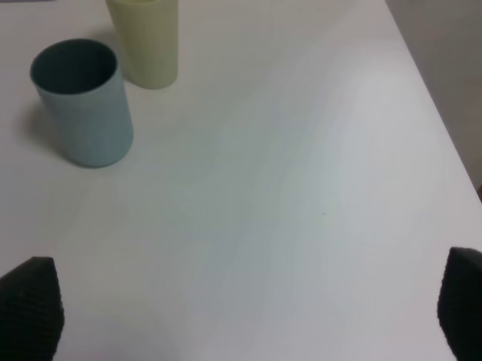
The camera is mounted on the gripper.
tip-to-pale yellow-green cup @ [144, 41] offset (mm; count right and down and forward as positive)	[-92, -33, +351]
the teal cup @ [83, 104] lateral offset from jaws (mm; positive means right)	-124
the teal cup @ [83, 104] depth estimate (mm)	352
